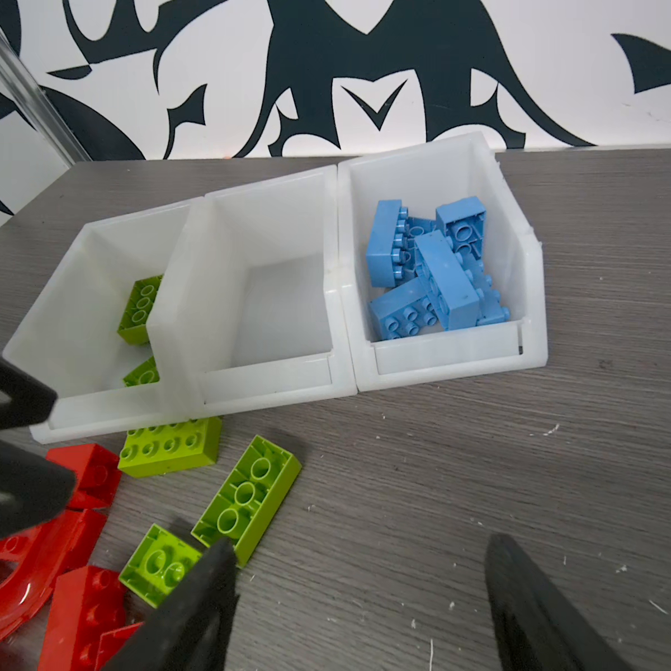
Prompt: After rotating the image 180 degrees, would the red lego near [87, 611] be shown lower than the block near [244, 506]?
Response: no

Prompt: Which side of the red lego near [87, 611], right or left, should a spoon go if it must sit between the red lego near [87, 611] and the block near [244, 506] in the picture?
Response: right

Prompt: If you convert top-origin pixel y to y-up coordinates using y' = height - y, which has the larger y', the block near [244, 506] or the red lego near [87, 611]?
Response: the block

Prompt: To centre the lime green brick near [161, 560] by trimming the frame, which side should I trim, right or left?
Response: right

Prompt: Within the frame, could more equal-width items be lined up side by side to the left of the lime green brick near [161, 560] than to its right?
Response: no

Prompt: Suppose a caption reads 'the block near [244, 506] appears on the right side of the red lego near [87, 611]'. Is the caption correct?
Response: yes

